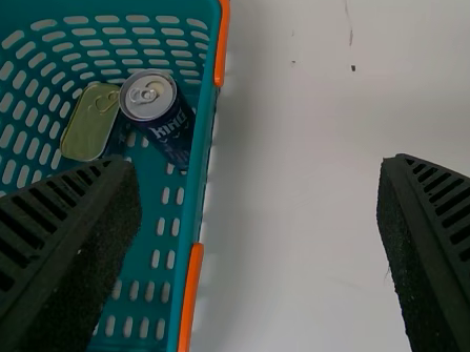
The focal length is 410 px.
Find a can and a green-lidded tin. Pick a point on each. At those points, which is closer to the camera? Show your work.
Can: pixel (154, 104), depth ≈ 37.4 cm
Green-lidded tin: pixel (95, 132), depth ≈ 48.3 cm
Depths: 37.4 < 48.3
Closer to the camera: can
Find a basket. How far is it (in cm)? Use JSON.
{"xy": [32, 40], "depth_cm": 44.3}
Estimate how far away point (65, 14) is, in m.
0.432
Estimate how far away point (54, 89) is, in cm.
48.8
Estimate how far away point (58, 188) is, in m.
0.099
